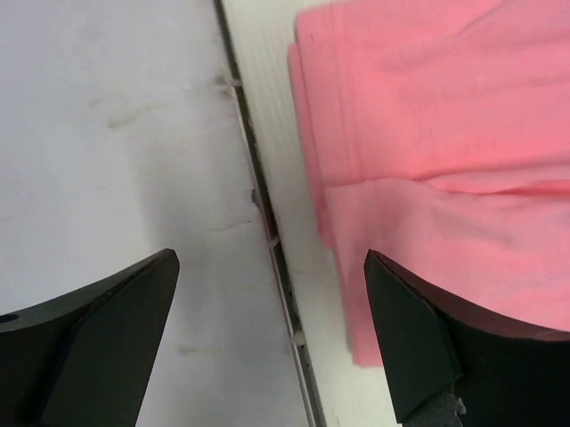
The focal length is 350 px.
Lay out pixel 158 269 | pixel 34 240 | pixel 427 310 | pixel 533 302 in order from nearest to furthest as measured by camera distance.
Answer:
pixel 427 310 → pixel 158 269 → pixel 533 302 → pixel 34 240

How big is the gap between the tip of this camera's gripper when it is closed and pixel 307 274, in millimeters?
63

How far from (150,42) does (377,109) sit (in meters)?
0.13

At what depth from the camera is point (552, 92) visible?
5.97 inches

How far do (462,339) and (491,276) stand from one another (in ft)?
0.43

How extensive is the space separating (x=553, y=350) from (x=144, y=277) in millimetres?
106

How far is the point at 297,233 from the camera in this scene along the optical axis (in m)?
0.20

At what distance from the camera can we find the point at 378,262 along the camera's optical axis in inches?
5.11

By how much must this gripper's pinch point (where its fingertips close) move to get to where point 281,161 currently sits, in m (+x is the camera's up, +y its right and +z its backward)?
(0.049, 0.004, -0.045)

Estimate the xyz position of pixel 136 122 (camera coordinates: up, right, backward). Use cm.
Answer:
(5.9, -9.0, -21.1)

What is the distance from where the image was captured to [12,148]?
0.803 feet

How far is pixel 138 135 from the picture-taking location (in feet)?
0.70

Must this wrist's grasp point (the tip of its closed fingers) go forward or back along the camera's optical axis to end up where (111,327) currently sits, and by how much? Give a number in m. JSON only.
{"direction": "back", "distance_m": 0.056}

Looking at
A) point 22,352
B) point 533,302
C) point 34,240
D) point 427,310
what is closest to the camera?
point 22,352

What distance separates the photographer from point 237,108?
7.55 inches

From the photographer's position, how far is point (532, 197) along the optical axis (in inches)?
6.45

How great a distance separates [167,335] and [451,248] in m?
0.20

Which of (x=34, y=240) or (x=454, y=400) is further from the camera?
(x=34, y=240)

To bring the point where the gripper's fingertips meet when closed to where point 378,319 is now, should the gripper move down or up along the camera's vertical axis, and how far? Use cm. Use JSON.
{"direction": "down", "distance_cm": 2.1}

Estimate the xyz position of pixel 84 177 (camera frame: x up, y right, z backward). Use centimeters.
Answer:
(2.8, -13.6, -23.3)

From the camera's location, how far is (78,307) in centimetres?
8.3

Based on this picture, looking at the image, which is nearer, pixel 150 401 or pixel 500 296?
pixel 500 296

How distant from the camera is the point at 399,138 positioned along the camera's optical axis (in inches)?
6.85

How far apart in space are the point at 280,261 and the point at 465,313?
138 millimetres

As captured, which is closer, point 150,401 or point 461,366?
point 461,366

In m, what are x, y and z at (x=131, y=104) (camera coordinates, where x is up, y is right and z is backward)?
(0.069, -0.093, -0.209)
